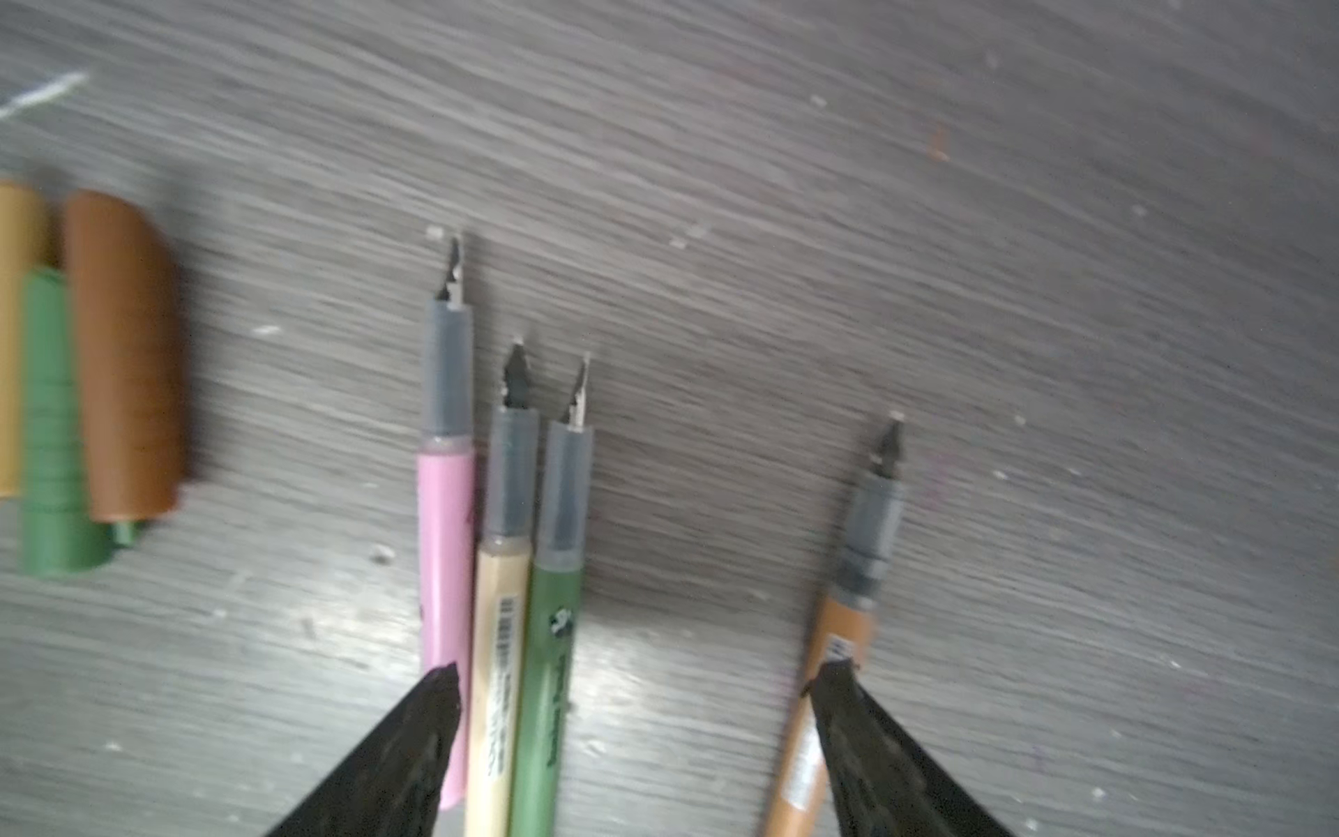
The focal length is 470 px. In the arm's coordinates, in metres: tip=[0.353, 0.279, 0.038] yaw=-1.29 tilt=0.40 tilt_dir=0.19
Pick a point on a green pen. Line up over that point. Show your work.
Green pen: pixel (560, 545)
Spot straight below the gripper: (635, 628)
Offset right in the image ≈ -0.017 m
Offset up in the image ≈ 0.023 m
Image right, in the arm's axes = (cos(yaw), sin(yaw)) = (cos(-1.29), sin(-1.29)) = (0.277, -0.961)
Image up, in the arm's axes = (-sin(yaw), cos(yaw)) = (0.961, 0.277)
Move = offset right × image right + offset up × image up = -0.017 × (0.277, -0.961) + 0.023 × (0.961, 0.277) = (0.017, 0.023) m
Goal = tip + move = (0.353, 0.279) + (0.017, 0.023) = (0.370, 0.302) m
Distance to move = √(0.017² + 0.023²) = 0.029 m
Lined up before moving (within 0.02 m)? 0.029 ≥ 0.02, so no
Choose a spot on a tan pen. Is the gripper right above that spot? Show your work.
Tan pen: pixel (513, 440)
Spot straight below the gripper: (635, 628)
Offset right in the image ≈ -0.027 m
Offset up in the image ≈ 0.045 m
Image right, in the arm's axes = (cos(yaw), sin(yaw)) = (cos(-1.29), sin(-1.29)) = (0.277, -0.961)
Image up, in the arm's axes = (-sin(yaw), cos(yaw)) = (0.961, 0.277)
Move = offset right × image right + offset up × image up = -0.027 × (0.277, -0.961) + 0.045 × (0.961, 0.277) = (0.036, 0.038) m
Goal = tip + move = (0.353, 0.279) + (0.036, 0.038) = (0.389, 0.317) m
Distance to move = √(0.036² + 0.038²) = 0.052 m
Lined up (within 0.02 m)? 0.052 ≥ 0.02, so no
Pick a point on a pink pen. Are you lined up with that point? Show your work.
Pink pen: pixel (448, 350)
Spot straight below the gripper: (635, 628)
Offset right in the image ≈ -0.042 m
Offset up in the image ≈ 0.065 m
Image right, in the arm's axes = (cos(yaw), sin(yaw)) = (cos(-1.29), sin(-1.29)) = (0.277, -0.961)
Image up, in the arm's axes = (-sin(yaw), cos(yaw)) = (0.961, 0.277)
Move = offset right × image right + offset up × image up = -0.042 × (0.277, -0.961) + 0.065 × (0.961, 0.277) = (0.051, 0.058) m
Goal = tip + move = (0.353, 0.279) + (0.051, 0.058) = (0.404, 0.337) m
Distance to move = √(0.051² + 0.058²) = 0.077 m
Lined up (within 0.02 m)? 0.077 ≥ 0.02, so no
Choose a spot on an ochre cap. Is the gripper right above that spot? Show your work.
Ochre cap: pixel (118, 259)
Spot straight below the gripper: (635, 628)
Offset right in the image ≈ -0.099 m
Offset up in the image ≈ 0.080 m
Image right, in the arm's axes = (cos(yaw), sin(yaw)) = (cos(-1.29), sin(-1.29)) = (0.277, -0.961)
Image up, in the arm's axes = (-sin(yaw), cos(yaw)) = (0.961, 0.277)
Move = offset right × image right + offset up × image up = -0.099 × (0.277, -0.961) + 0.080 × (0.961, 0.277) = (0.049, 0.117) m
Goal = tip + move = (0.353, 0.279) + (0.049, 0.117) = (0.402, 0.396) m
Distance to move = √(0.049² + 0.117²) = 0.127 m
Lined up (within 0.02 m)? 0.127 ≥ 0.02, so no
